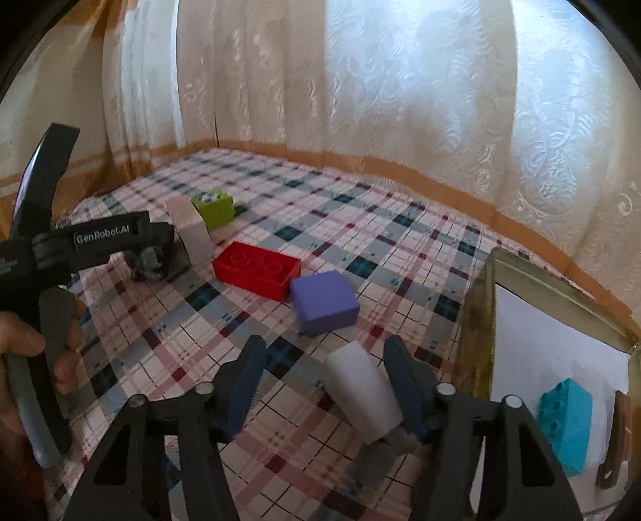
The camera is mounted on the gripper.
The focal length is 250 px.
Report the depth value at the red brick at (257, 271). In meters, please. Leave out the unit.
0.18

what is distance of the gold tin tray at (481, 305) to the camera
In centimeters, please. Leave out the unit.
14

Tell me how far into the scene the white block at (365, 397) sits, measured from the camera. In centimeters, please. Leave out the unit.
10

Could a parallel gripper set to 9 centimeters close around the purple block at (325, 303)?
yes

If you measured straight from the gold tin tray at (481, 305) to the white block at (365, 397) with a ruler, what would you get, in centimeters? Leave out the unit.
10

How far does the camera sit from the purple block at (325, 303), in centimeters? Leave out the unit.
16

